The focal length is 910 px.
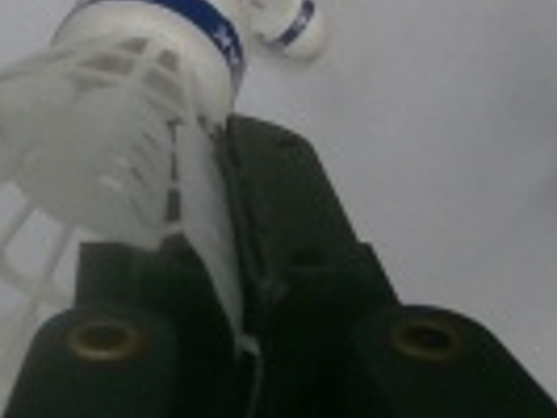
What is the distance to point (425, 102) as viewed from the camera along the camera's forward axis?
0.437 metres

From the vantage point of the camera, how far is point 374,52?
0.433m

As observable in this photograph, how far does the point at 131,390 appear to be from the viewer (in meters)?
0.067

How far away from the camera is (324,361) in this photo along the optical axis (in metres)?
0.081

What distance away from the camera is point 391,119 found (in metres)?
0.428

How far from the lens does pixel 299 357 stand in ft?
0.266

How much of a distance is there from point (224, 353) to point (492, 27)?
40.4 centimetres

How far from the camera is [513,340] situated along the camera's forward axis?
424 mm

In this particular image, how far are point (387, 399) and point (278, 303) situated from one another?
0.016m

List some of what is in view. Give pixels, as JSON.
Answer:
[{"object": "shuttlecock", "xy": [119, 85]}]

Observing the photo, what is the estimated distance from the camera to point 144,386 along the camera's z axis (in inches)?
2.67

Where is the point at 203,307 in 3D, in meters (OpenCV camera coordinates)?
(-0.007, 0.009, 0.086)

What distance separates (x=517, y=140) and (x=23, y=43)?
0.235m

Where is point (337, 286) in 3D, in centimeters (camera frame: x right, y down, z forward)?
(0.5, 0.7, 8.2)
